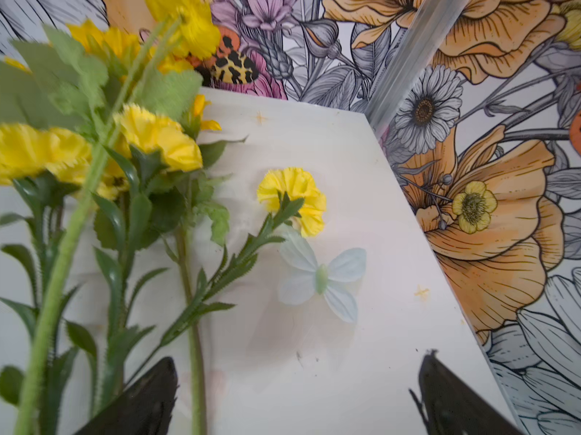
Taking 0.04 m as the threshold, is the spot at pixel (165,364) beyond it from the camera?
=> yes
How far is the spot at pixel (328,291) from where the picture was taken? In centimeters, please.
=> 24.6 cm
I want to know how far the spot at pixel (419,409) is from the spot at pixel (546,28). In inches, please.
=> 15.0 in
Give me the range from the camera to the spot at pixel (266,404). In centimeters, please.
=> 18.2 cm
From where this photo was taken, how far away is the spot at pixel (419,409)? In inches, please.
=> 8.2 in
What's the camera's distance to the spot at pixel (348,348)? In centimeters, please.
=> 22.1 cm
